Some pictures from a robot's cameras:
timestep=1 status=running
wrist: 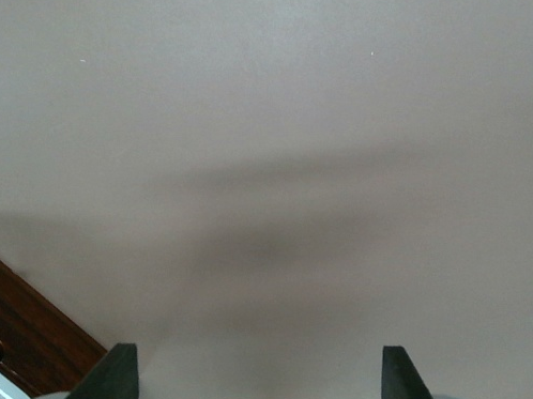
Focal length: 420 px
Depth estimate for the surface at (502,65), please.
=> Approx. 18.4 in.
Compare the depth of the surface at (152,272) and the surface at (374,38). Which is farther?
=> The surface at (152,272).
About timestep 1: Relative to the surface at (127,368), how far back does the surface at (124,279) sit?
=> Approx. 17.2 in.
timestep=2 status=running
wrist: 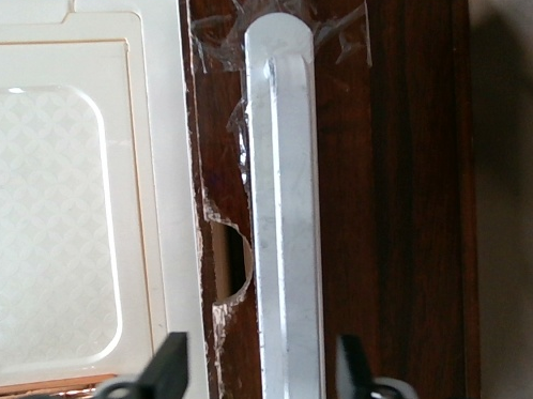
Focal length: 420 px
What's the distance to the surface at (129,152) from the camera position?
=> Approx. 12.0 in.
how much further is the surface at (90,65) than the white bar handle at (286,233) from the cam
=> Approx. 5.4 in.
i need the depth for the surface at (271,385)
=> Approx. 7.3 in.
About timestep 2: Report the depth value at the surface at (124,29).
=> Approx. 11.7 in.
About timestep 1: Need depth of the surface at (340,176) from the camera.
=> Approx. 20.4 in.
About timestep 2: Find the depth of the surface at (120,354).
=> Approx. 12.6 in.
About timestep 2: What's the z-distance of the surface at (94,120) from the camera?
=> Approx. 12.0 in.
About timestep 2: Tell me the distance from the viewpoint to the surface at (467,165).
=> Approx. 12.2 in.
